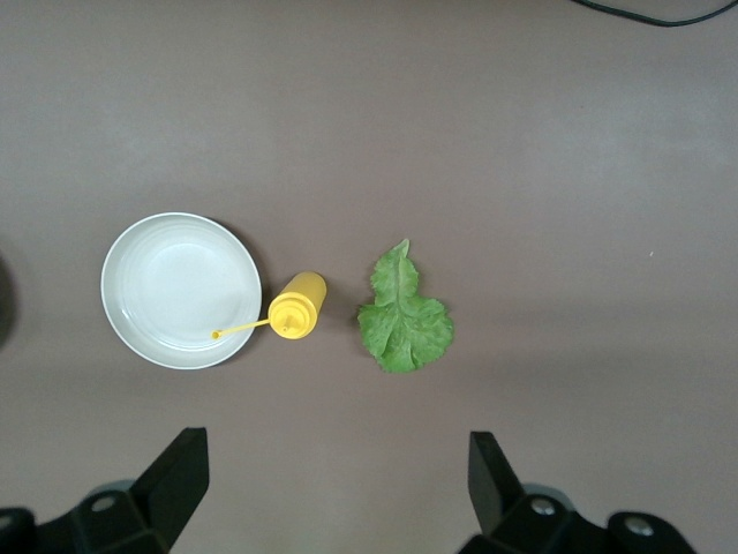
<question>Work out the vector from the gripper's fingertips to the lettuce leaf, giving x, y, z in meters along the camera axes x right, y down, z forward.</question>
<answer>[0.055, 0.003, 0.403]</answer>
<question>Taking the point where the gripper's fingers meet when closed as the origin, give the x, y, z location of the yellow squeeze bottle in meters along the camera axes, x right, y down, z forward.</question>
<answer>[-0.062, -0.031, 0.263]</answer>
